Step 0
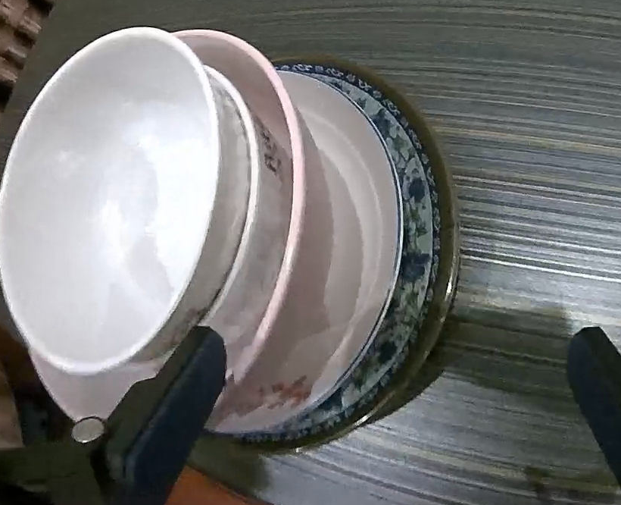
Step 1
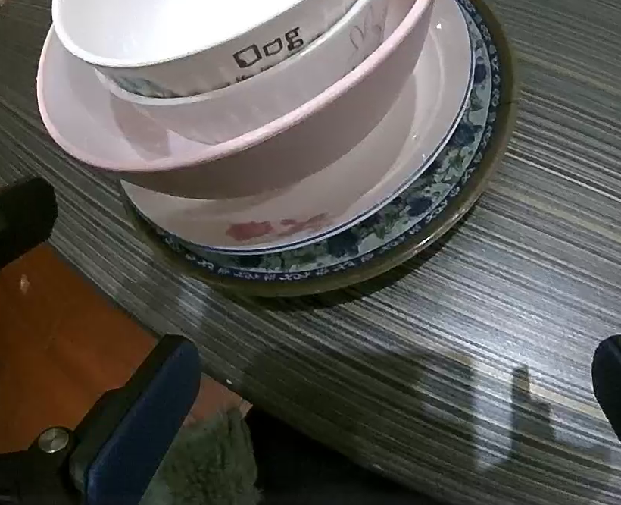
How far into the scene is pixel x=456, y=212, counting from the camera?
16.1 centimetres.

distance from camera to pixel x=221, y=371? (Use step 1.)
19.3 centimetres.

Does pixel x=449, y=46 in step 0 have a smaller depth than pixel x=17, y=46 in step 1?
Yep.

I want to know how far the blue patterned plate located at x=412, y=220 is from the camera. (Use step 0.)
18.0 centimetres.

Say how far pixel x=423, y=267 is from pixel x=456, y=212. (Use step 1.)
3.1 centimetres.

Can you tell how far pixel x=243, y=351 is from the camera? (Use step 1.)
19.3 centimetres.

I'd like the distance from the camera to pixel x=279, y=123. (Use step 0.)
13.7 centimetres.

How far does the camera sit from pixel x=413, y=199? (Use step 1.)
16.7 centimetres.

